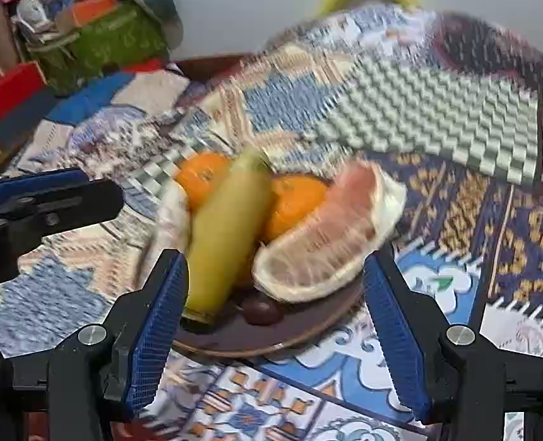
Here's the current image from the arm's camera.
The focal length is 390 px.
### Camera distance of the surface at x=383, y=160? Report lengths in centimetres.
37.6 centimetres, roughly.

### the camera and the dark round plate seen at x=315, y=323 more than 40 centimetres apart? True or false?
false

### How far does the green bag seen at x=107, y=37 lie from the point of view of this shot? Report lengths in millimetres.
I'd estimate 1416 millimetres.

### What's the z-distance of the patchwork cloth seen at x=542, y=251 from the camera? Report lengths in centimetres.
Depth: 25.3 centimetres.

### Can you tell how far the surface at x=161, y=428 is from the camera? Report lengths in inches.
8.5 inches.

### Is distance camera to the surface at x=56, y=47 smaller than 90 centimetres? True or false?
false

